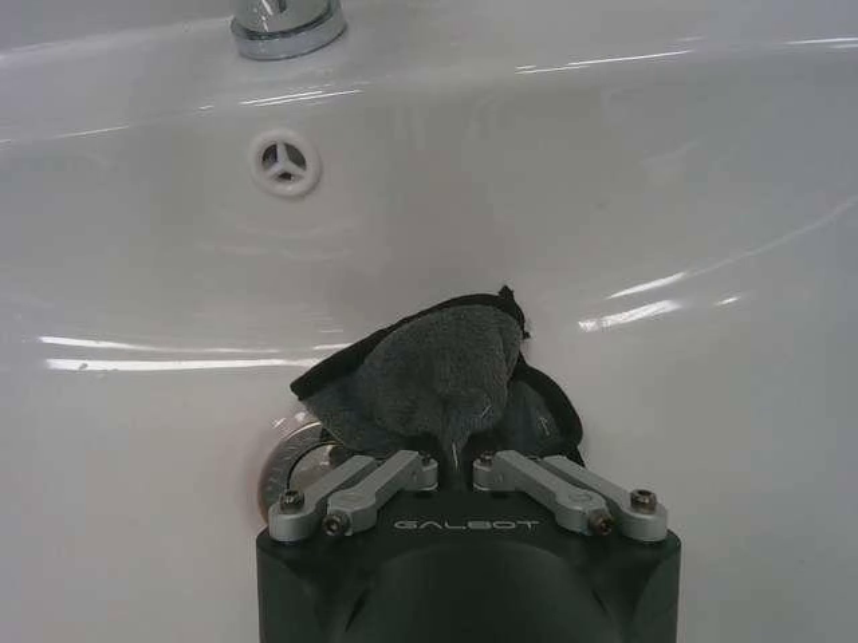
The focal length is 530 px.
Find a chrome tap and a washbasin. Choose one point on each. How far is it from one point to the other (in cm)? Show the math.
Chrome tap: pixel (272, 30), depth ≈ 21.7 cm
Washbasin: pixel (633, 164), depth ≈ 20.1 cm
Gap across the image ≈ 15.7 cm
Depth gap = 21.7 - 20.1 = 1.6 cm
Straight-line distance = √(gap across the image² + depth gap²) = √(15.7² + 1.6²) = 15.8 cm
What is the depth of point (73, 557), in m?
0.233
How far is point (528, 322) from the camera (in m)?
0.247
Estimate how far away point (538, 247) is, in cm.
22.7
